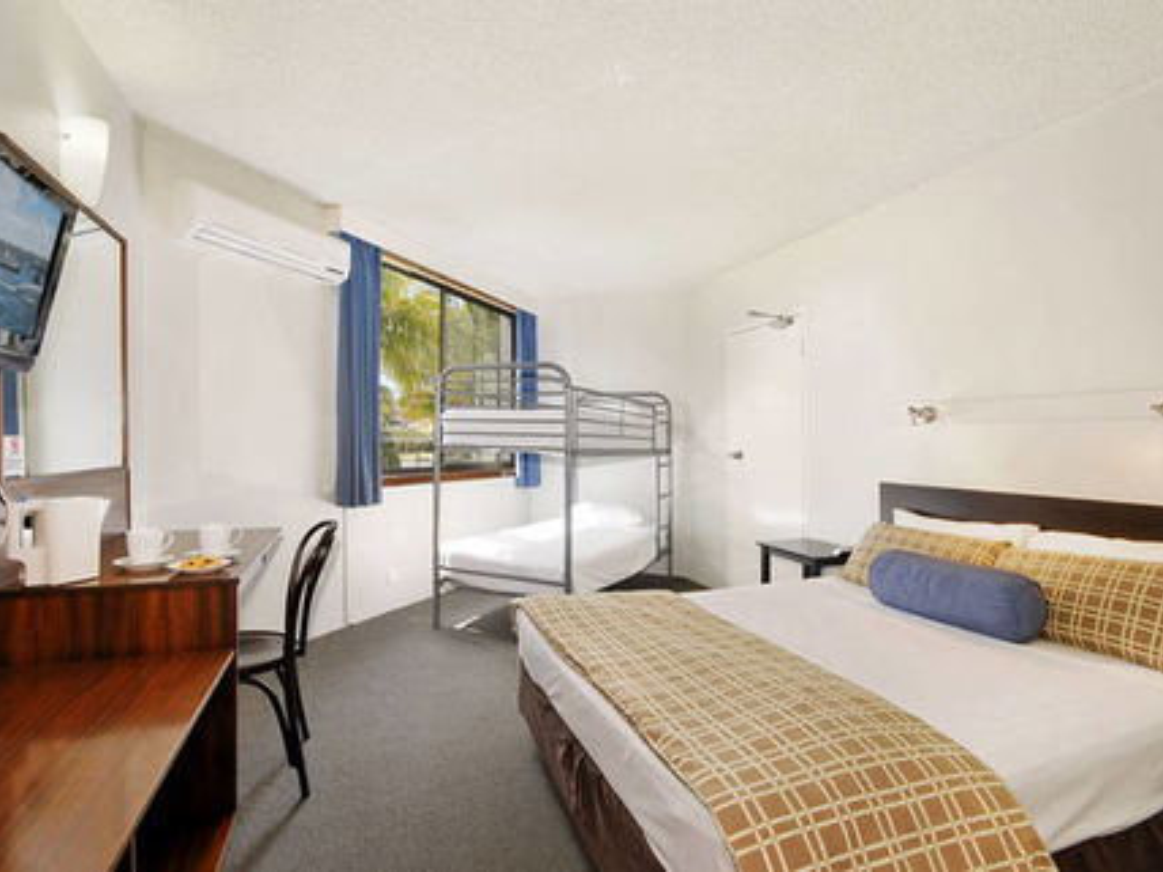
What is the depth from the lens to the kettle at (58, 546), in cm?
157.7
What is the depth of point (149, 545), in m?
1.718
